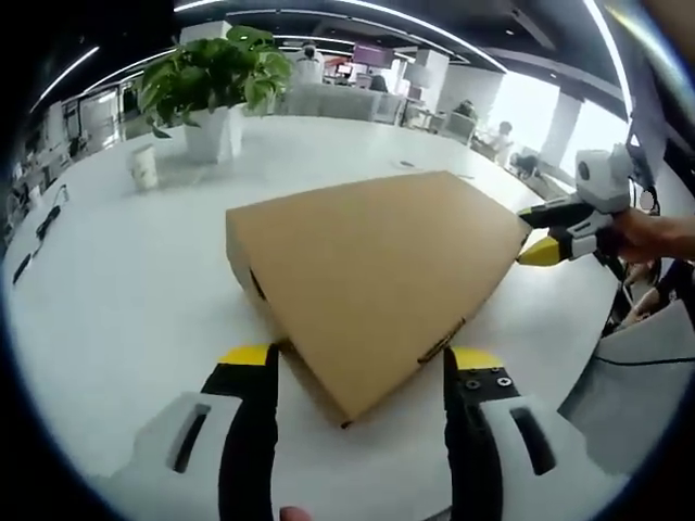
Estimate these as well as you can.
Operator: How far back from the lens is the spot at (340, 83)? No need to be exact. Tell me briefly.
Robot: Close to 432 cm.
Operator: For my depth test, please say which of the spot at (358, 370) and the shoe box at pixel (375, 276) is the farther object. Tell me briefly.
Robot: The shoe box at pixel (375, 276) lies farther out.
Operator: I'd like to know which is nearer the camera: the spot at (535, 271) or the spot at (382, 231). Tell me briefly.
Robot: The spot at (382, 231), it seems.
